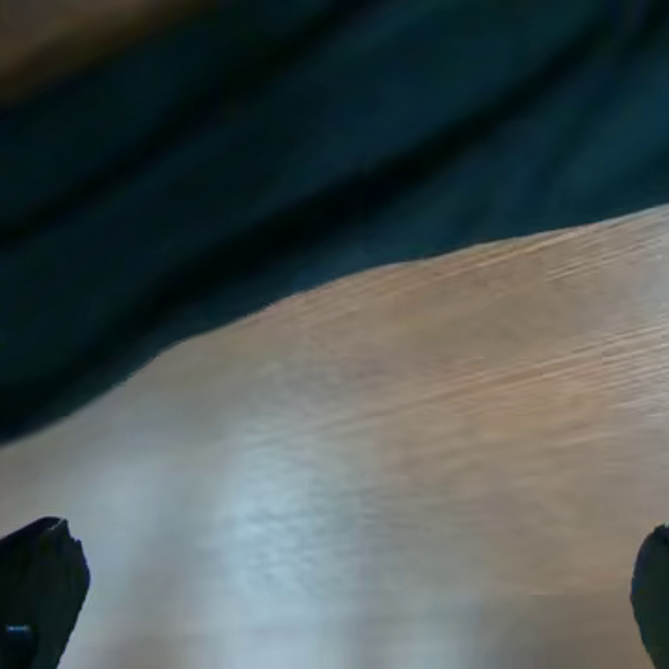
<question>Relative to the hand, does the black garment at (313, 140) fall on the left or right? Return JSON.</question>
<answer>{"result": "left"}</answer>
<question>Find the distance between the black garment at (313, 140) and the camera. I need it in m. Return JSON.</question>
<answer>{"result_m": 0.197}</answer>
